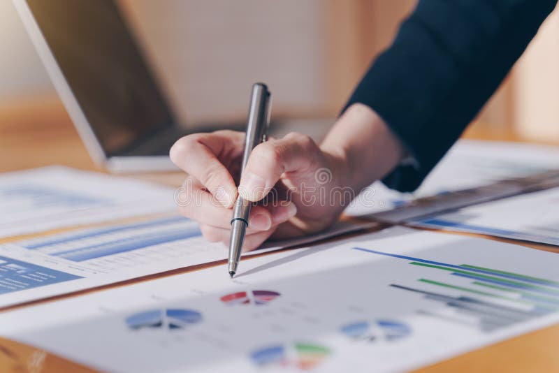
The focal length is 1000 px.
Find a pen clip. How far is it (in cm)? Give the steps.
Pixel: (267, 116)
Endpoints: (263, 142), (269, 91)
Apparent span = sqrt((269 - 263)^2 + (142 - 91)^2) = 51 px
Real span: about 3.4 cm
Depth = focal length * real span / apparent span = 1000 * 3.4 / 51 = 66.7 cm
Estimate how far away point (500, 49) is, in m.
0.770
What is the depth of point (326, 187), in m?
0.667
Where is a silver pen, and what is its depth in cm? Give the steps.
Pixel: (251, 143)
Endpoints: (231, 277), (262, 83)
Apparent span = sqrt((262 - 231)^2 + (277 - 83)^2) = 196 px
Real span: about 12.9 cm
Depth = focal length * real span / apparent span = 1000 * 12.9 / 196 = 65.8 cm
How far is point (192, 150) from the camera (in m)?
0.647
